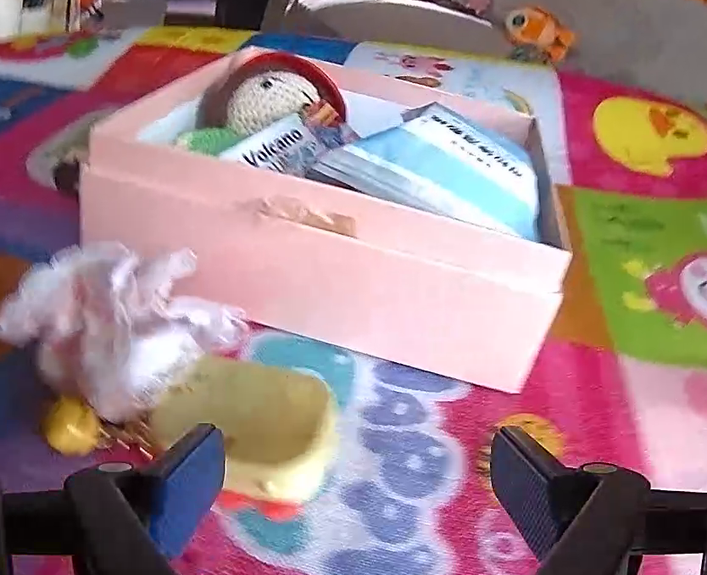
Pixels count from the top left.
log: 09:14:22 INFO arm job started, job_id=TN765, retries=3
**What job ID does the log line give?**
The job ID is TN765.

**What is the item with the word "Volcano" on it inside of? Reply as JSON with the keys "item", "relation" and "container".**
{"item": "item labelled Volcano", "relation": "in", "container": "pink box"}

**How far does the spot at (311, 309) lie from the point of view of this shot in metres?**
0.251 meters

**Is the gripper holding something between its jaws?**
No, the jaws are open and not gripping anything.

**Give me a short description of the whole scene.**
An open pink box holding a crocheted figure and some packaged items sits on a colourful mat printed with cartoon pictures. In front of it are a crumpled pale pink item and a hollow yellow object. The two dark jaws of a gripper reach in from the bottom corners.

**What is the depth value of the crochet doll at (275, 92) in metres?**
0.331 meters

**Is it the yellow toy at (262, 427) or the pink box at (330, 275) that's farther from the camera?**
the pink box

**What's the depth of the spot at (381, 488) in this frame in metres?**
0.202 meters

